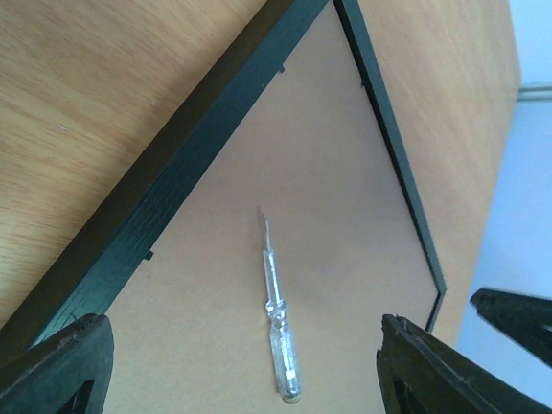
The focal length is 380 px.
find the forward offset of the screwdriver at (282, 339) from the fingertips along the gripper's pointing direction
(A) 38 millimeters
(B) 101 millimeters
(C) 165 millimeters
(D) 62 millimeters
B
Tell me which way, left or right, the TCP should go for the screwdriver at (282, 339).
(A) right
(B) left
A
